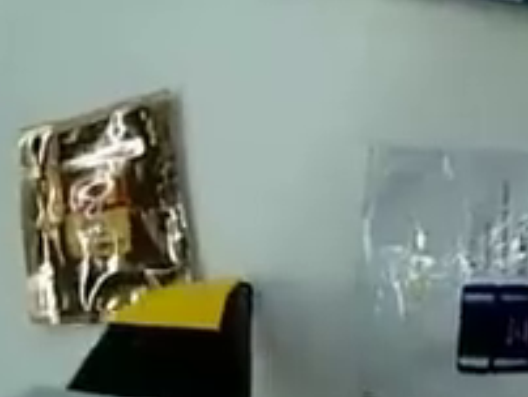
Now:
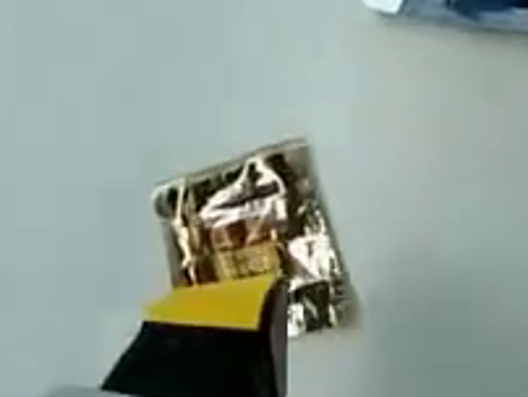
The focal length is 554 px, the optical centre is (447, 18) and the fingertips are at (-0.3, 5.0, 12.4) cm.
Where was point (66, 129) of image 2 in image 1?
out of view
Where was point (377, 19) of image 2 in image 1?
out of view
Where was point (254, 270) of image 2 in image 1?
[106, 240]
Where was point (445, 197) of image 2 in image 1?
[326, 177]
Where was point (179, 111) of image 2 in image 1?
[57, 52]
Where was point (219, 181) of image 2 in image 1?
[82, 132]
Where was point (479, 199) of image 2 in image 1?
[367, 185]
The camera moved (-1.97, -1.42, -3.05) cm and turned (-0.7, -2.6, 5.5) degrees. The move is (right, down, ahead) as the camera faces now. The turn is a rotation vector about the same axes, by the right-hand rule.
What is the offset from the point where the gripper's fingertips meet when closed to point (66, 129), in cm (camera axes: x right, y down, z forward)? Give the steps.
In image 1: out of view, so can't triangulate
Depth by eye ≈ 18.9 cm
Right of the camera ≈ -16.0 cm
Down from the camera ≈ 4.7 cm
Offset = (right, down, depth) − fingertips = (-16.0, 4.7, 18.9) − (-0.3, 5.0, 12.4) = (-15.7, -0.3, 6.5) cm
Is that point where the fingertips would close? no
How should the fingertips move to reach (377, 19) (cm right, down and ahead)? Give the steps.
In image 1: out of view, so can't triangulate
Depth by eye ≈ 18.8 cm
Right of the camera = (x − centre x) × depth / focal length = (377 − 447) × 18.8 / 554 = -2.4 cm
Down from the camera = (y − centre y) × depth / focal length = (19 − 18) × 18.8 / 554 = 0.0 cm
Offset = (right, down, depth) − fingertips = (-2.4, 0.0, 18.8) − (-0.3, 5.0, 12.4) = (-2.1, -5.0, 6.4) cm
Is that point where the fingertips would close? no
